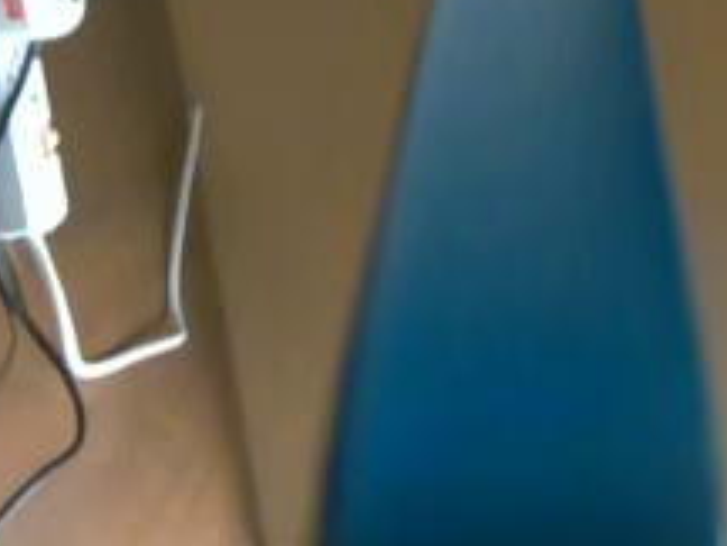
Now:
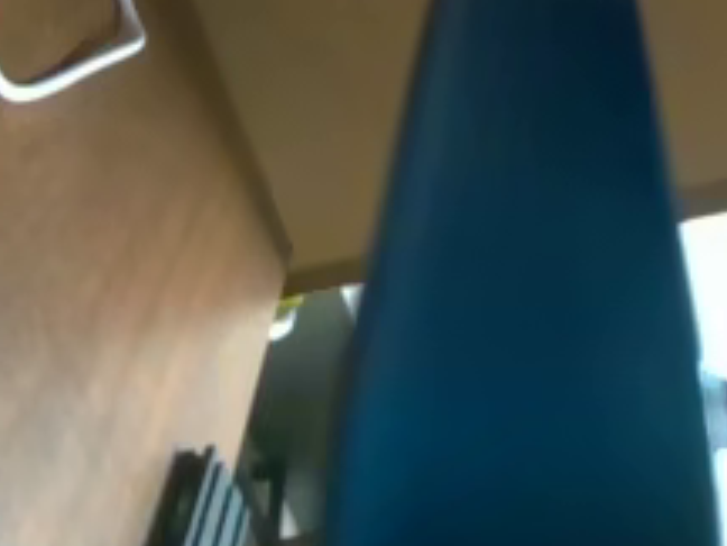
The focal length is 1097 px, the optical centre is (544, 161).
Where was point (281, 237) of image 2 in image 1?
[259, 535]
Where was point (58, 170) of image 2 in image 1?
[97, 443]
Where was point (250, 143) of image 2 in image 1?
[248, 442]
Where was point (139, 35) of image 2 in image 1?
[181, 331]
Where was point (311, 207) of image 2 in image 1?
[293, 512]
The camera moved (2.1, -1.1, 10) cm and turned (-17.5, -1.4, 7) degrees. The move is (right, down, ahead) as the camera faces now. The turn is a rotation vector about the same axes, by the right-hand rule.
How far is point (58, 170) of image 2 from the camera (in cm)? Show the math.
Same point in image 1: (97, 443)
Lens distortion: small
Corrected for the turn = (97, 443) rotated by (17.5, 1.4, -7) degrees = (160, 150)
Shift in x = 160 - 58 = 102 px
Pixels from centre = 160 - 544 = -384 px
Depth = (focal length · move right - pixels from centre · move ahead) / shift = (1097 · 2.1 - (-384) · 10) / 102 = (2303.7 - (-3840)) / 102 = 6143.7 / 102 = 60.2 cm
